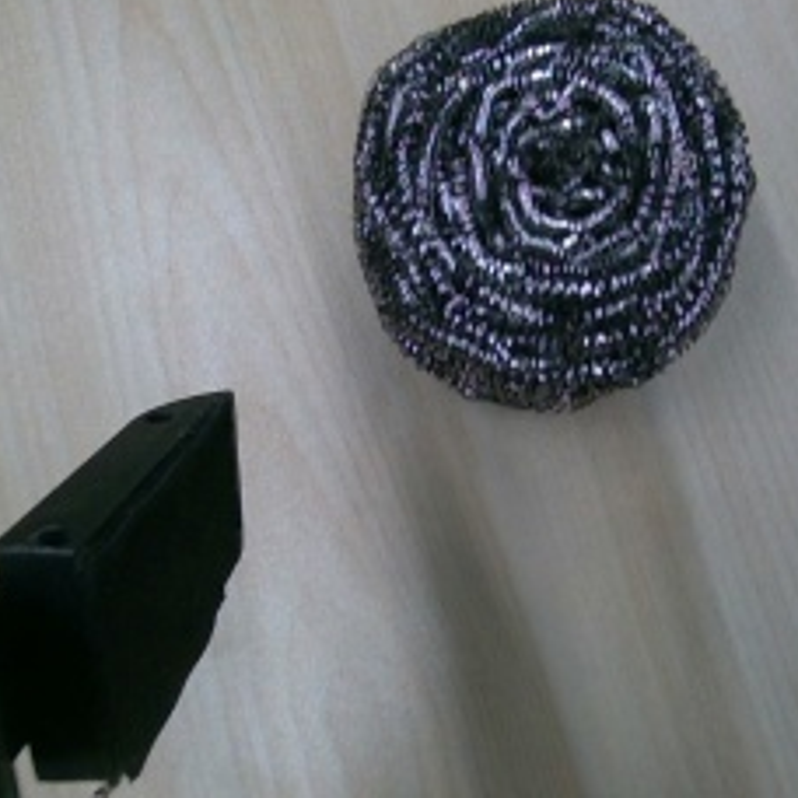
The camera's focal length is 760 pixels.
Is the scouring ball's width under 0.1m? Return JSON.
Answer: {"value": true}
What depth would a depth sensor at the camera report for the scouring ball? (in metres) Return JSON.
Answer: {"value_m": 0.101}
